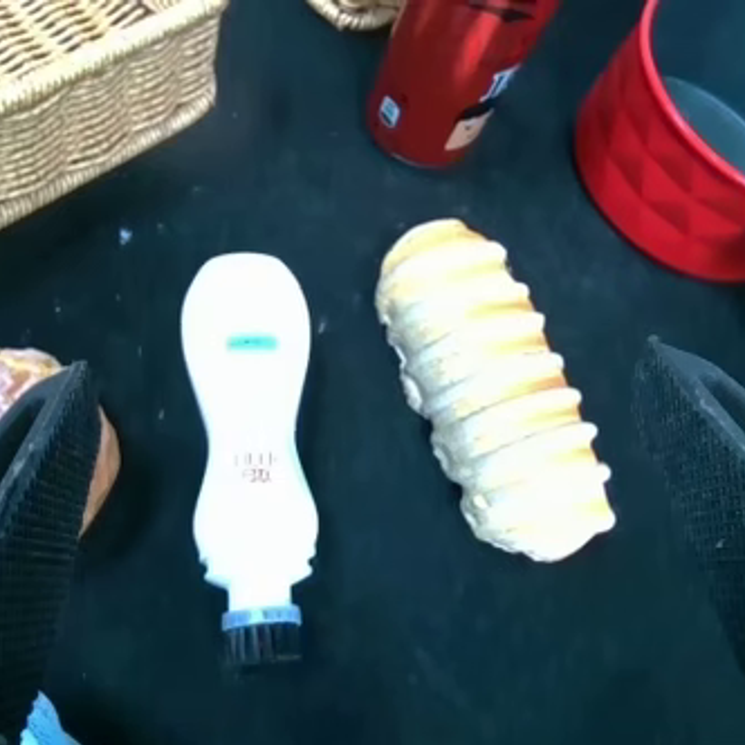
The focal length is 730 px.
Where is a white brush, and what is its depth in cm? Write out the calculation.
Position in the image: (247, 449)
Edge pixels: (241, 254), (267, 662)
Apparent size = sqrt((267 - 241)^2 + (662 - 254)^2) = 409 px
Actual size: about 14.7 cm
Depth = focal length * actual size / apparent size = 730 * 14.7 / 409 = 26.2 cm
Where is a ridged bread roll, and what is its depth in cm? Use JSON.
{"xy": [497, 393], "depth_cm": 27.7}
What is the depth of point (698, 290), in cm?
36.6
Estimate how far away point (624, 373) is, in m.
0.337
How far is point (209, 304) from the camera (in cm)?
26.8
